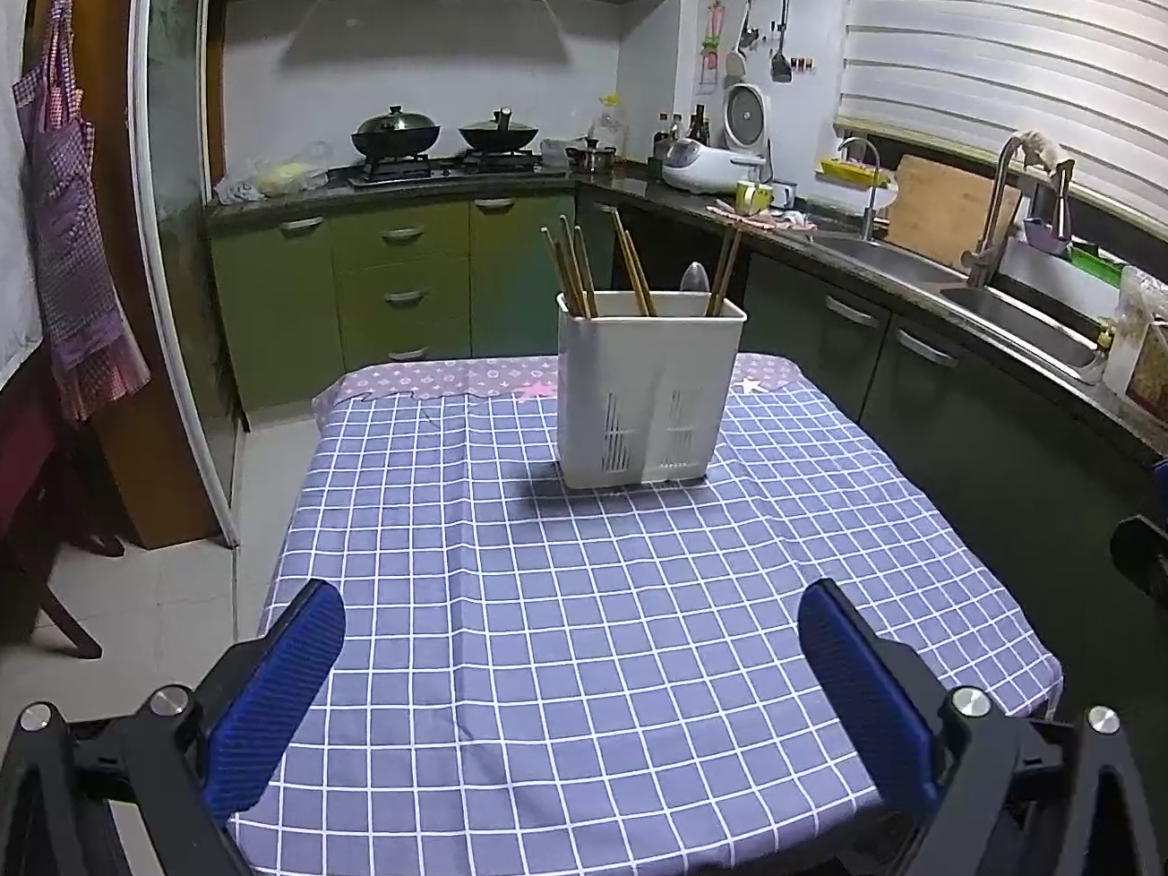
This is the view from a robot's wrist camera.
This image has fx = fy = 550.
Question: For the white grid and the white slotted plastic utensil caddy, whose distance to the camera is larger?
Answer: The white slotted plastic utensil caddy.

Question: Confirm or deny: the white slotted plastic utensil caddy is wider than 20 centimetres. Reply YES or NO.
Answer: NO.

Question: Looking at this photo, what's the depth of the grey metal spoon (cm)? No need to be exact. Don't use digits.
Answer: Forty-six centimetres.

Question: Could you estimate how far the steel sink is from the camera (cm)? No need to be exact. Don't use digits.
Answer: Ninety-two centimetres.

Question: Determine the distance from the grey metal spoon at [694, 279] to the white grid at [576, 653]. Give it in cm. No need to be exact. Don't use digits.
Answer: Thirty-two centimetres.

